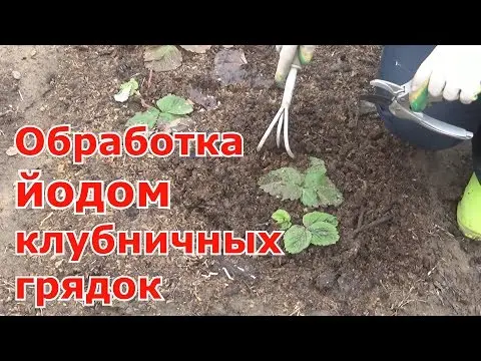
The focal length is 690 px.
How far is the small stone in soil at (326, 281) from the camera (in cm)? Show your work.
Opposite edges: (314, 280), (336, 280)
Physical span ≈ 4.6 cm
Apparent span = 336 − 314 = 22 px
Distance = focal length × physical span ÷ apparent span = 690 × 4.6 ÷ 22 = 144.3 cm
